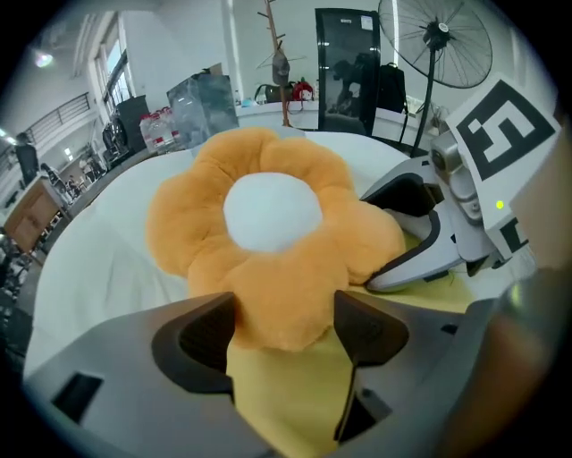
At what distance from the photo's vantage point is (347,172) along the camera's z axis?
18.2 centimetres

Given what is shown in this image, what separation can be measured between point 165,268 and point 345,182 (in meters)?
0.248

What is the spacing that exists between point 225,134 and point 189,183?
0.094m

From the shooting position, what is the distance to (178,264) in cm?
11.8

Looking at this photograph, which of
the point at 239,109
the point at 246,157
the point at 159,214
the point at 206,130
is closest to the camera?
the point at 159,214

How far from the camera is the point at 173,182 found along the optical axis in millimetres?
132

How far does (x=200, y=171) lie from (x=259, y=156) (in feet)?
0.268

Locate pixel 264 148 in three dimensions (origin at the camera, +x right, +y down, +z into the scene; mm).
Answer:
(-28, -110, 177)

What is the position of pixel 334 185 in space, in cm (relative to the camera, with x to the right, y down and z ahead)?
(6.9, -5.3, 17.3)

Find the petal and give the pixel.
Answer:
(281, 305)

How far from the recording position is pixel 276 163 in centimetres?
17.6

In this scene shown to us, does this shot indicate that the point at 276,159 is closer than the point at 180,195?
No

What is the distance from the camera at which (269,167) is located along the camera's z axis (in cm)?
17.7

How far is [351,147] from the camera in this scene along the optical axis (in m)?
0.258

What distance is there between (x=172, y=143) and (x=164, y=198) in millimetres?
1889

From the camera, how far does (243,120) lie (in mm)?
1407

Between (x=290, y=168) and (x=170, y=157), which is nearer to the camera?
(x=290, y=168)

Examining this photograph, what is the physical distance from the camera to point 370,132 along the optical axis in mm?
754
